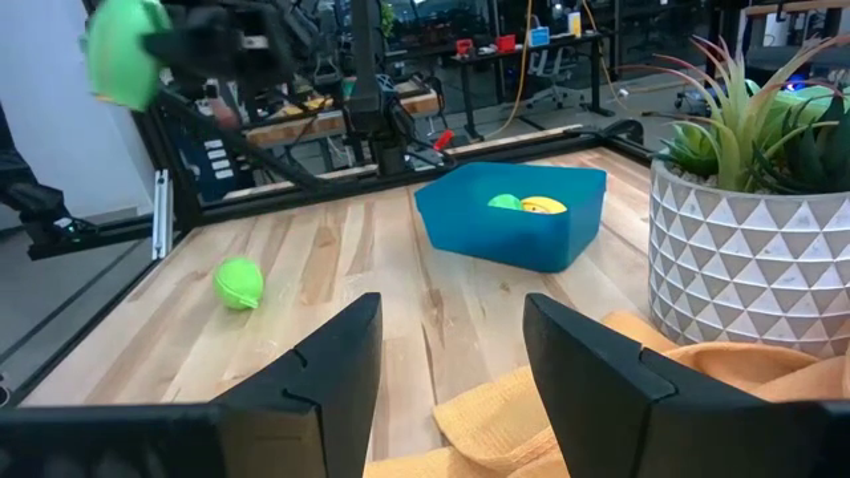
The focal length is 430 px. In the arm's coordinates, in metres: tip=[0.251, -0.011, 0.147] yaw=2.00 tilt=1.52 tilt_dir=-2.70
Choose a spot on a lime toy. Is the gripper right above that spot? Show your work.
Lime toy: pixel (238, 282)
Going straight down, the gripper lands: below the image
Error right in the image ≈ -0.233 m
Error up in the image ≈ 0.307 m
Image right, in the arm's axes = (cos(yaw), sin(yaw)) = (cos(2.00), sin(2.00)) = (-0.416, 0.909)
Image up, in the arm's axes = (-sin(yaw), cos(yaw)) = (-0.909, -0.416)
Move = error right × image right + error up × image up = -0.233 × (-0.416, 0.909) + 0.307 × (-0.909, -0.416) = (-0.182, -0.340) m
New position = tip + move = (0.251, -0.011) + (-0.182, -0.340) = (0.069, -0.351) m
Distance to move = √((-0.182)² + (-0.340)²) = 0.386 m
Lined up (within 0.02 m)? 0.386 ≥ 0.02, so no
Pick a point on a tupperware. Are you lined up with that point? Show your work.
Tupperware: pixel (511, 211)
Going straight down, the gripper lands: below the image
Error right in the image ≈ 0.058 m
Error up in the image ≈ 0.292 m
Image right, in the arm's axes = (cos(yaw), sin(yaw)) = (cos(2.00), sin(2.00)) = (-0.416, 0.909)
Image up, in the arm's axes = (-sin(yaw), cos(yaw)) = (-0.909, -0.416)
Move = error right × image right + error up × image up = 0.058 × (-0.416, 0.909) + 0.292 × (-0.909, -0.416) = (-0.290, -0.069) m
New position = tip + move = (0.251, -0.011) + (-0.290, -0.069) = (-0.039, -0.080) m
Distance to move = √((-0.290)² + (-0.069)²) = 0.298 m
Lined up (within 0.02 m)? 0.298 ≥ 0.02, so no
